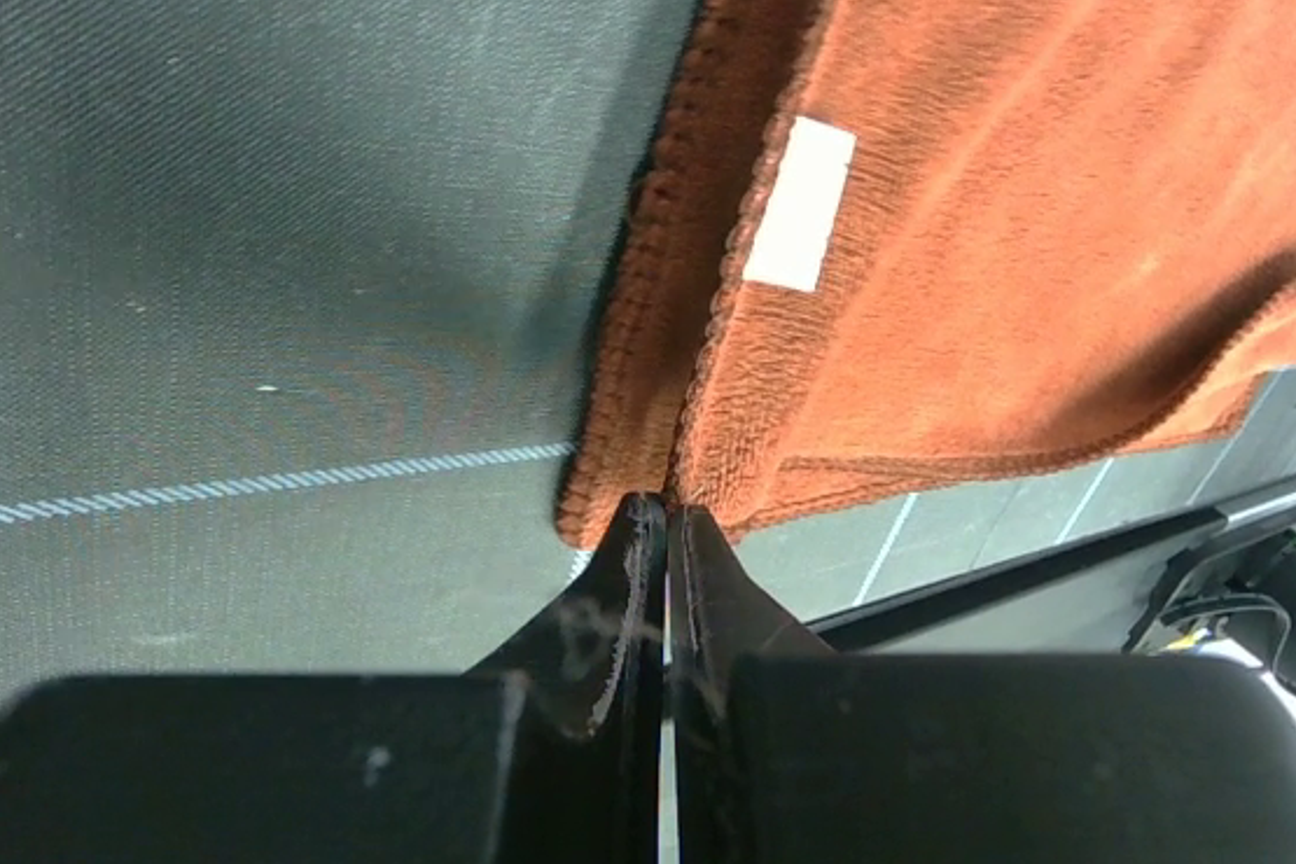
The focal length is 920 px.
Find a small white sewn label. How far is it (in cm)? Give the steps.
Location: (790, 244)
Endpoints: (778, 286), (825, 124)
Apparent size = sqrt((825 - 778)^2 + (286 - 124)^2) = 169 px
Actual size: about 2.8 cm
Distance from the camera = focal length * actual size / apparent size = 920 * 2.8 / 169 = 15.2 cm
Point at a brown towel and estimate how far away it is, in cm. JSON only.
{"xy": [1122, 73], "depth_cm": 18.9}
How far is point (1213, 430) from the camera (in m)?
0.34
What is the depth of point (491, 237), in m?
0.13
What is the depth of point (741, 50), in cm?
13.4
